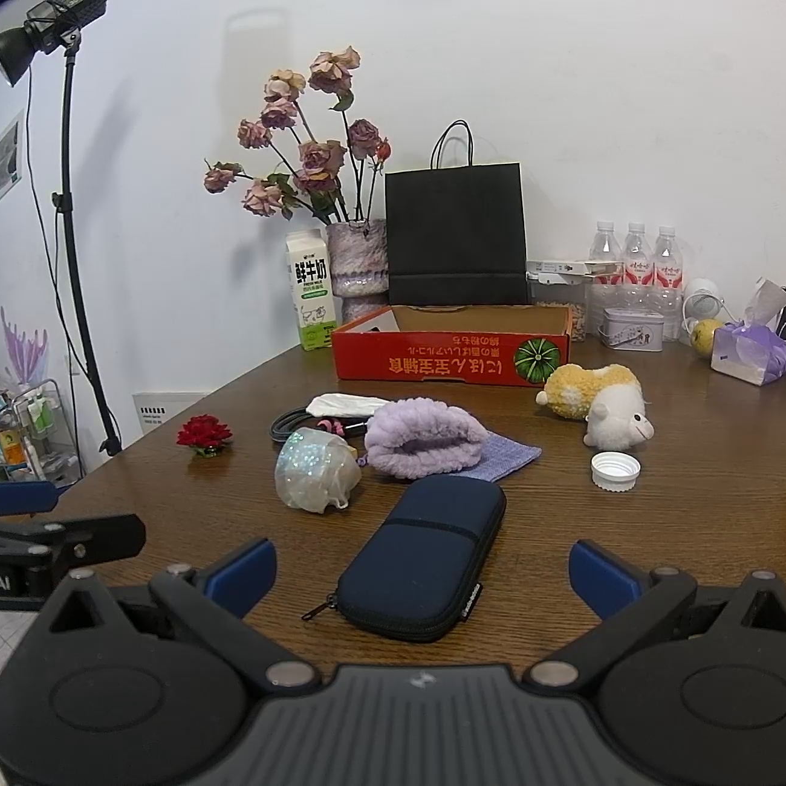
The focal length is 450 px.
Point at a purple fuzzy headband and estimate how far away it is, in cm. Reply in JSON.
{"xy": [414, 438], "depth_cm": 38.4}
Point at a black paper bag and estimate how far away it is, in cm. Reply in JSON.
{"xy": [454, 225], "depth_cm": 74.2}
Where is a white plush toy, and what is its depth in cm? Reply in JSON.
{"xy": [619, 424], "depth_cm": 37.8}
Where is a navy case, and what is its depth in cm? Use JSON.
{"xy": [410, 582], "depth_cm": 23.8}
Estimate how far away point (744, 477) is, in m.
0.337
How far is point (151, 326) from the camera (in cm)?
115.7
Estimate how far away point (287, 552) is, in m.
0.304
